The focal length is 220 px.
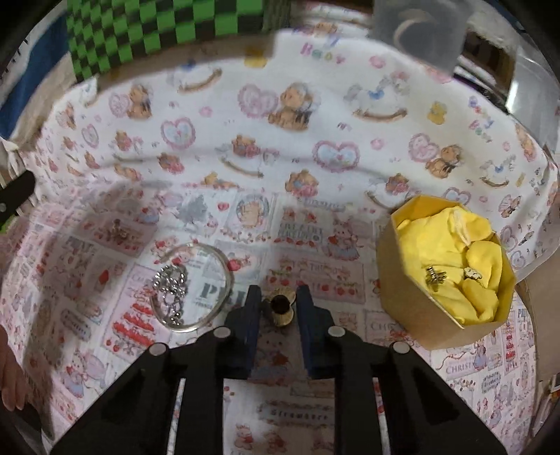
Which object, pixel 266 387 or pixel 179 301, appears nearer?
pixel 266 387

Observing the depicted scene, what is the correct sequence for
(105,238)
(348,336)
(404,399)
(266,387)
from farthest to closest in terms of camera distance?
(105,238) > (266,387) > (348,336) > (404,399)

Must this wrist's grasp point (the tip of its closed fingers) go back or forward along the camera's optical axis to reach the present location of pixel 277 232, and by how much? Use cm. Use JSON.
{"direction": "forward", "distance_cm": 3.7}

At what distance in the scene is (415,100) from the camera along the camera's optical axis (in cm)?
10.2

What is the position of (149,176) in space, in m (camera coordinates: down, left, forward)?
(-0.067, 0.146, 0.205)

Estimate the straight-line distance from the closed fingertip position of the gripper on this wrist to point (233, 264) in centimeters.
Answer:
4.2

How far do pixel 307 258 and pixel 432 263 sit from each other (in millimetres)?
101

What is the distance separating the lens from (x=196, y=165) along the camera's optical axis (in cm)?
18.6

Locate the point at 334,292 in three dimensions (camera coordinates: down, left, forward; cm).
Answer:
(3.8, -3.8, 13.8)

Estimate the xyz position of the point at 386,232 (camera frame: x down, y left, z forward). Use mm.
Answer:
(-3, -78, 141)

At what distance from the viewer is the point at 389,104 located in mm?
112

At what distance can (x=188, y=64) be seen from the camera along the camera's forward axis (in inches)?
4.13

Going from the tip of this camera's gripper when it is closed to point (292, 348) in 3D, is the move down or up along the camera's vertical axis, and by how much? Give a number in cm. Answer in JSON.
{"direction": "down", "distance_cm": 2.9}

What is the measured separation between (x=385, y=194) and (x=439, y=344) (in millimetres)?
132

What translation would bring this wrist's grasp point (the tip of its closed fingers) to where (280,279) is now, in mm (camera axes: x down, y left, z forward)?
(-7, -1, 13)

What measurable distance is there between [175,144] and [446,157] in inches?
9.12

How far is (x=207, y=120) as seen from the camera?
0.465 feet

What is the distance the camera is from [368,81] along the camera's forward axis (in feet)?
0.337

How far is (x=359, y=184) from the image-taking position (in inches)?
6.69

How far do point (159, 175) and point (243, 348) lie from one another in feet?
0.680

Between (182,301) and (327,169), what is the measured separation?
5.77 inches

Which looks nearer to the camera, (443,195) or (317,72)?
(317,72)

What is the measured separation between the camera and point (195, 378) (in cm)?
5.0

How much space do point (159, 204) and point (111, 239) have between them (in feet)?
0.194

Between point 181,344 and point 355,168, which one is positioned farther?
point 355,168

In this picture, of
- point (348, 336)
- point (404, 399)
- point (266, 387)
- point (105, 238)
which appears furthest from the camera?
point (105, 238)

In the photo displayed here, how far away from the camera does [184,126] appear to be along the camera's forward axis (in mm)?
147
